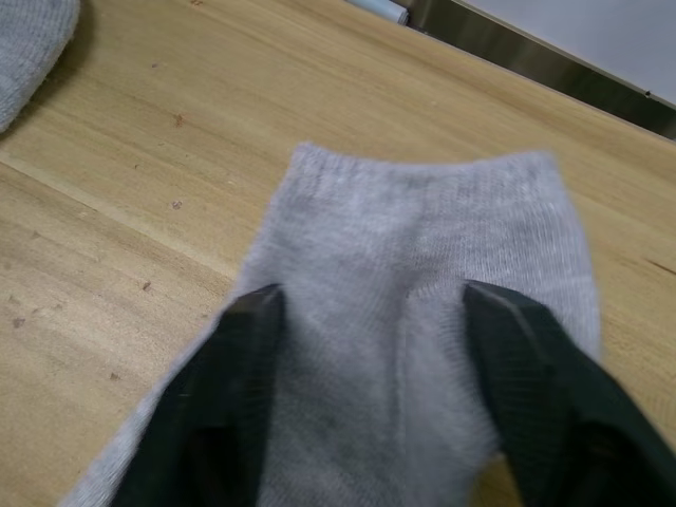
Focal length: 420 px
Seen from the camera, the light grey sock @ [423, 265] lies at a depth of 11 centimeters.
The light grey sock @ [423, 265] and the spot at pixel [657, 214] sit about 9 centimeters from each other.
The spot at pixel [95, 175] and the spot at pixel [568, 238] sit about 14 centimeters from each other.
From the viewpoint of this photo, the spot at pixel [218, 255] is 12 centimeters away.
